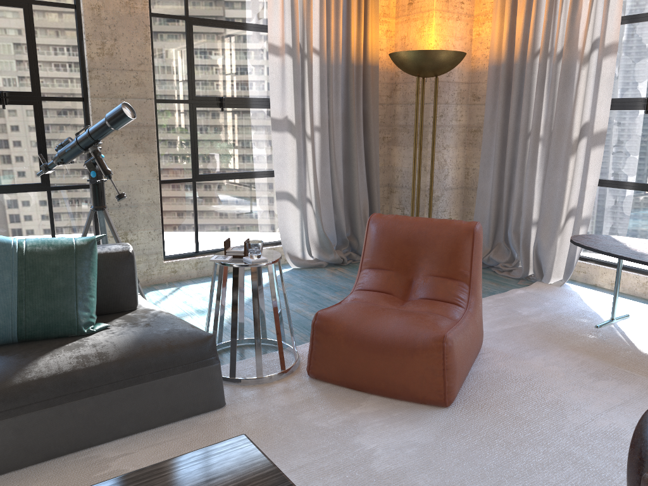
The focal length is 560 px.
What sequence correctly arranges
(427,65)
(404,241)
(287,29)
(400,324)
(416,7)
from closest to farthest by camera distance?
1. (400,324)
2. (404,241)
3. (427,65)
4. (287,29)
5. (416,7)

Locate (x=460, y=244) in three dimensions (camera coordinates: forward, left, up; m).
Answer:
(3.06, -0.74, -0.01)

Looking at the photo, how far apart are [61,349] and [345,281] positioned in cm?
266

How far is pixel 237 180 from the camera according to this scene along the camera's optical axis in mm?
4840

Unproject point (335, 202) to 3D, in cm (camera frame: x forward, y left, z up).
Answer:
(506, -10, 37)

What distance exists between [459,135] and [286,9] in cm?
201

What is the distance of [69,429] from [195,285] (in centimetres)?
231

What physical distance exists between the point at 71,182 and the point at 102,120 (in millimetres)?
903

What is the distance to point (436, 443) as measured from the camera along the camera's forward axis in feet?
7.64

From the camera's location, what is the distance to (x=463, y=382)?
109 inches

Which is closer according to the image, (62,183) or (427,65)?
(62,183)

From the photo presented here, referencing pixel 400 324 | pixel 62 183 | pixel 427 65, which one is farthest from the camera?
pixel 427 65

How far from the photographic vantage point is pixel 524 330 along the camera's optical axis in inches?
140

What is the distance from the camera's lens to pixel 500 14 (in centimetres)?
481

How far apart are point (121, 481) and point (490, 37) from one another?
190 inches

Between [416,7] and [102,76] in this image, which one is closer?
[102,76]

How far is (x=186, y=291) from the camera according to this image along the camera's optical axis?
14.2 ft

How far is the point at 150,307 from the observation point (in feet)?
9.44

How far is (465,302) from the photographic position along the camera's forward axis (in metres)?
3.01

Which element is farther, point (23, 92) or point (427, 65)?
point (427, 65)

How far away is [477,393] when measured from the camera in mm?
2747

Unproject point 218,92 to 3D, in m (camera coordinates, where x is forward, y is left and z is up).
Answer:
(4.60, 0.86, 1.24)

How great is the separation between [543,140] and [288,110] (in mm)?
2110
